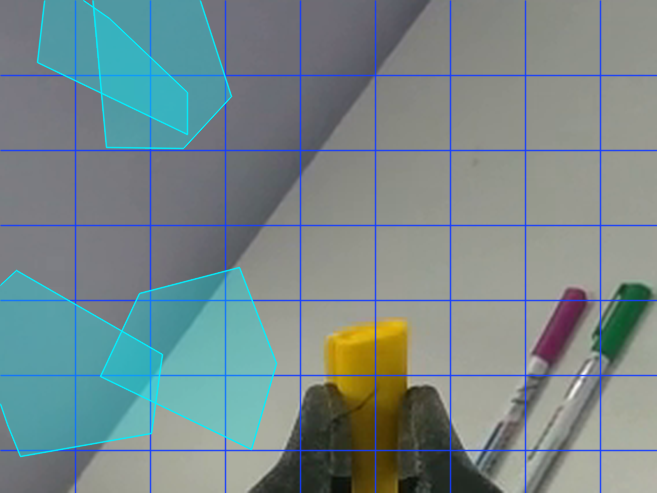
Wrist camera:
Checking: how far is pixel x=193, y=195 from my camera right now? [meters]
0.811 meters
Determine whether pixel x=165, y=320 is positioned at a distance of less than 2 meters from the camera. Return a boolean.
true
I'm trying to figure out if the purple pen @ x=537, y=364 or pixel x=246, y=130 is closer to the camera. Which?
the purple pen @ x=537, y=364
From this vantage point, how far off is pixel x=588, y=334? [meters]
0.443 meters
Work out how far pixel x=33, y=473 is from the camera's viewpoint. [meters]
0.772 meters
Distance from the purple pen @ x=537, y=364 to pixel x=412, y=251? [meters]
0.181 meters
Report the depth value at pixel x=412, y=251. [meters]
0.610 meters
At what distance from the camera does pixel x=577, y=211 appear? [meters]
0.512 meters
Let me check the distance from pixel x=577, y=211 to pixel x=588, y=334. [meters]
0.094 meters
